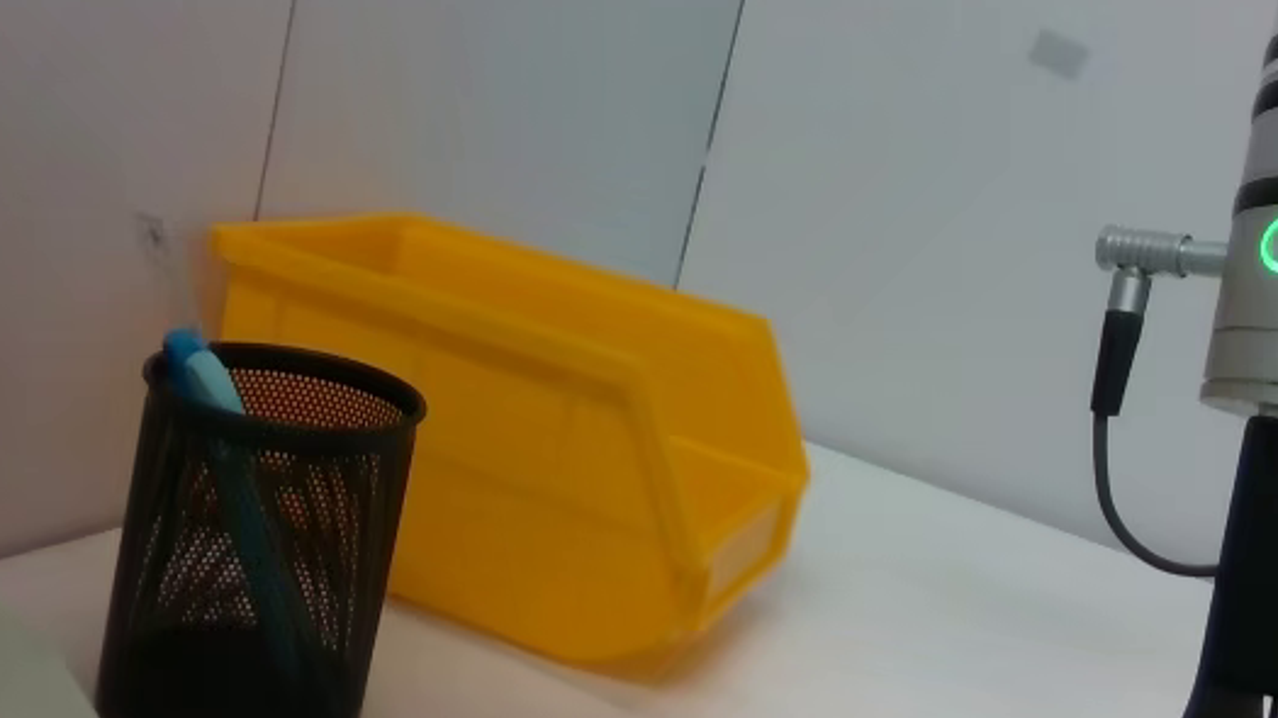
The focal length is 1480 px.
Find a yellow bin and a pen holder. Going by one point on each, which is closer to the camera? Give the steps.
Yellow bin: pixel (531, 429), depth: about 51.9 cm
Pen holder: pixel (249, 548), depth: about 41.3 cm
Compare the depths: 41.3 < 51.9
Closer: pen holder
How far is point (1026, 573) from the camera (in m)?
0.76
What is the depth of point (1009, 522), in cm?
84.5
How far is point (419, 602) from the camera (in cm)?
55.2
